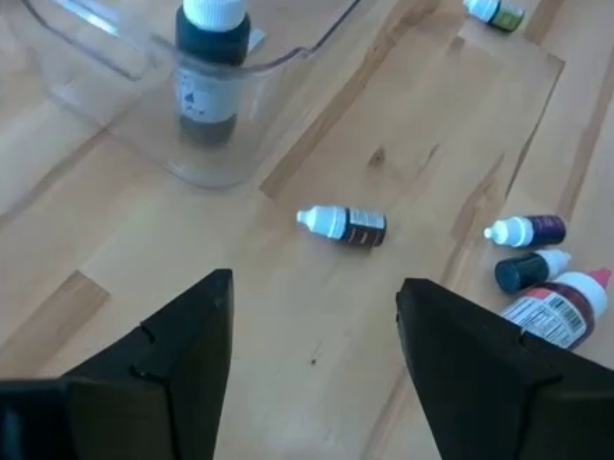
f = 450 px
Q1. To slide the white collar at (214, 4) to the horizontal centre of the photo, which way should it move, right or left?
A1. right

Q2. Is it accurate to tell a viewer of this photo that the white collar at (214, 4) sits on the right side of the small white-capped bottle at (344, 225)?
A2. no

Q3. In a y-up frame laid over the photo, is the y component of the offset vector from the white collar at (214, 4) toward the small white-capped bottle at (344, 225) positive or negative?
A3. negative

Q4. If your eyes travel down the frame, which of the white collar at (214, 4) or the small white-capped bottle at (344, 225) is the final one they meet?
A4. the small white-capped bottle

